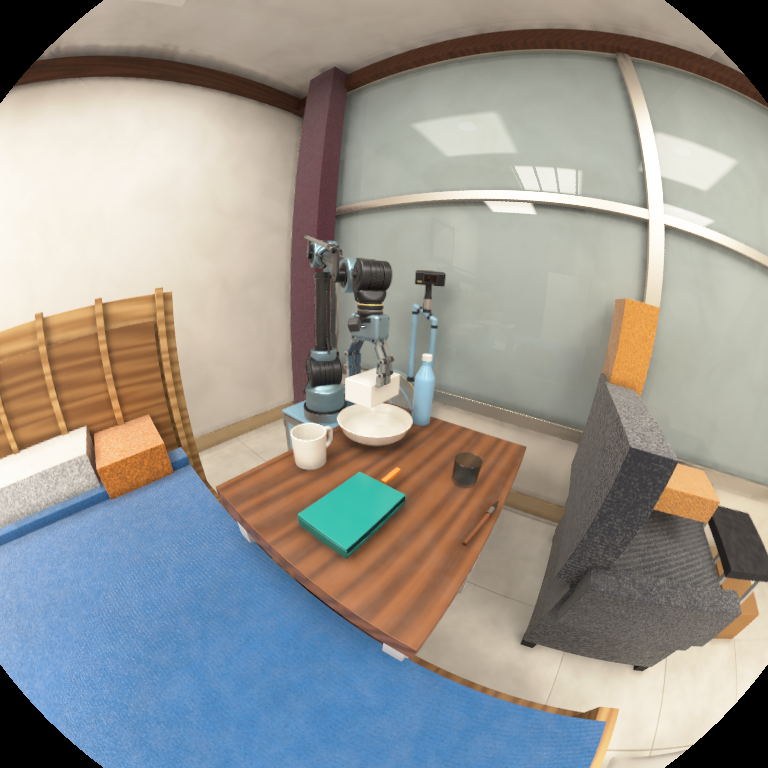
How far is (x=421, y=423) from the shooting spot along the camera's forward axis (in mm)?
874

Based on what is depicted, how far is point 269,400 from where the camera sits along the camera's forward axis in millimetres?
2356

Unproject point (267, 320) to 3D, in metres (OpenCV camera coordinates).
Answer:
(-0.941, -0.513, 2.146)

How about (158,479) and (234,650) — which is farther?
(158,479)

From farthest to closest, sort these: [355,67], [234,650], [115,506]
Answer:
[355,67]
[115,506]
[234,650]

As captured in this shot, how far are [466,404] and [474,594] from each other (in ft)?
3.250

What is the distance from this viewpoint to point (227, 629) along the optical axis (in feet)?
1.142

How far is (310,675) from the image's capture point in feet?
0.976

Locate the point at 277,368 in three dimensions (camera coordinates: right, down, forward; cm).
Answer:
(-91.7, -13.4, 235.2)

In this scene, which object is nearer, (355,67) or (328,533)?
(328,533)

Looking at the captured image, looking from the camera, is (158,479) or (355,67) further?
(355,67)

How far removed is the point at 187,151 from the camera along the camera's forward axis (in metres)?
1.128

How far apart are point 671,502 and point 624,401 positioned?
441 mm

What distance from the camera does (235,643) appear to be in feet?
1.065

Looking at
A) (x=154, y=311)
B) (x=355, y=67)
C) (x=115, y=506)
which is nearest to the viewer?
(x=115, y=506)

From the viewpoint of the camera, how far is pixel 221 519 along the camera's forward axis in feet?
2.053

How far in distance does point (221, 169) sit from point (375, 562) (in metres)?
2.344

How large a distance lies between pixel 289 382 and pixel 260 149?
6.689 feet

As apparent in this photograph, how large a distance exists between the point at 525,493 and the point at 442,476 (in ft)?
3.849

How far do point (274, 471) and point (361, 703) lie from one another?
0.531 meters

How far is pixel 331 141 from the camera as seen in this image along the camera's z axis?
141.7 cm

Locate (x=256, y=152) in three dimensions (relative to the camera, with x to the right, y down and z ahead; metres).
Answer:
(-0.975, -1.770, 1.532)

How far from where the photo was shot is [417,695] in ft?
0.890
